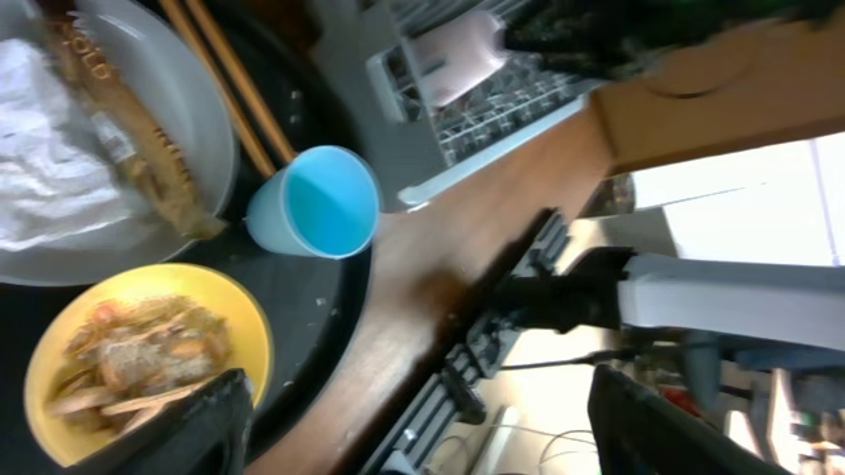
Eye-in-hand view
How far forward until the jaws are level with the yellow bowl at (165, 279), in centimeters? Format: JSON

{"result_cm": 16}

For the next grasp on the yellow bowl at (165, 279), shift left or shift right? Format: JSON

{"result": "left"}

